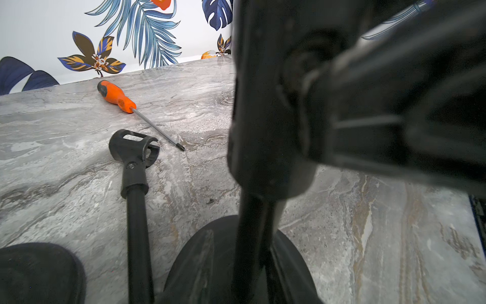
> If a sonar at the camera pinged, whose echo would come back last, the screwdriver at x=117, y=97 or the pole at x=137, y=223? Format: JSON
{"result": "the screwdriver"}
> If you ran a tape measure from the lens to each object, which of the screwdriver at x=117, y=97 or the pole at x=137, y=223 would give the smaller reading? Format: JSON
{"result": "the pole"}
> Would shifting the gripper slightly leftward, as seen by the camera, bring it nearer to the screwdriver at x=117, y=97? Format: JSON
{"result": "yes"}
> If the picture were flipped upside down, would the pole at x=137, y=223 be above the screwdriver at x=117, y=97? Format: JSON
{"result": "yes"}
